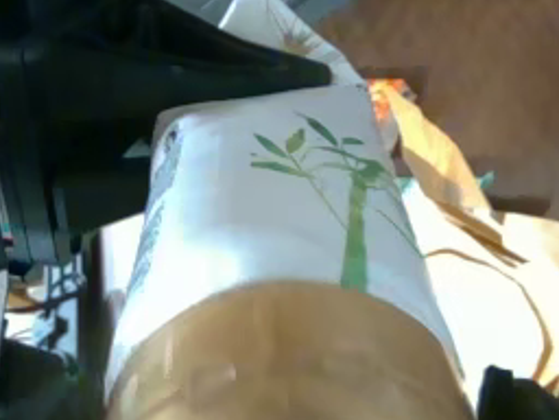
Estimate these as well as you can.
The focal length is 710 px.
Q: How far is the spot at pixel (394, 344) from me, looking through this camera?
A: 3.7in
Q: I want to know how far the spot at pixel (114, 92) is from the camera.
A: 7.3in
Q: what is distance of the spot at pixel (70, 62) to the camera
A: 7.1in
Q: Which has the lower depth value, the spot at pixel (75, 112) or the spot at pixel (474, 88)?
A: the spot at pixel (75, 112)
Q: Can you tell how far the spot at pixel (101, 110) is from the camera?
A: 7.3in
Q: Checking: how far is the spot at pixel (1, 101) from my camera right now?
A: 7.2in
